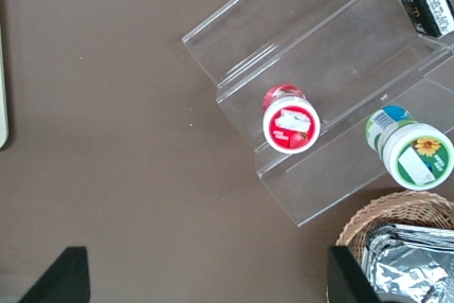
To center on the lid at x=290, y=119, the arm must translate right.
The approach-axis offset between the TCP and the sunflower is 18 cm.
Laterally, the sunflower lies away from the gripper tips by 17 cm to the right.
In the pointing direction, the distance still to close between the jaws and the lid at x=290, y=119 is 24 cm.
